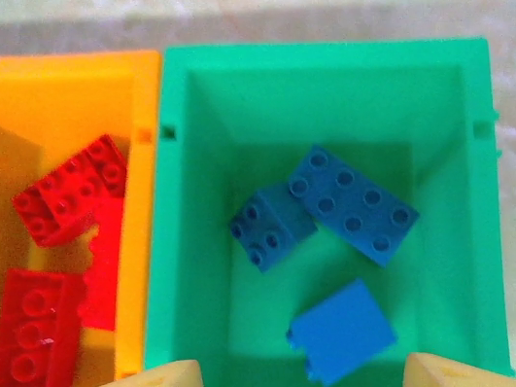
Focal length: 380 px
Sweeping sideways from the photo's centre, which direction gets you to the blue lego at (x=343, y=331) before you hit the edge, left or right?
right

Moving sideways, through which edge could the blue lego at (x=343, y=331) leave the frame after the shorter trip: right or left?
right

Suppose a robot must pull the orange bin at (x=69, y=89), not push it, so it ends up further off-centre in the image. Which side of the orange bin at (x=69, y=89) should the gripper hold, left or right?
left

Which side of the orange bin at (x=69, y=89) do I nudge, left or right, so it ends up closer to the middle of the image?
left

